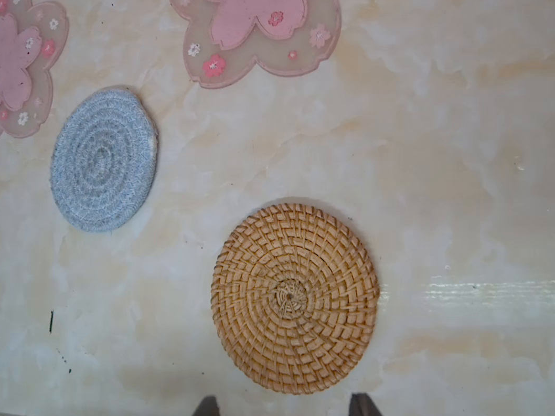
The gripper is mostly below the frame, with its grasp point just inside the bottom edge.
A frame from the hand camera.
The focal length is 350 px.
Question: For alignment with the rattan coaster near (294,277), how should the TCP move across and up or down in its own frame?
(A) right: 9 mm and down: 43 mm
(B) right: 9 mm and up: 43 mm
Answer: A

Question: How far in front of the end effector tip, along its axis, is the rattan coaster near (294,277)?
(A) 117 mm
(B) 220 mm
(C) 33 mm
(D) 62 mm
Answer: A

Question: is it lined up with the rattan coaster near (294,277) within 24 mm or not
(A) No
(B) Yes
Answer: A

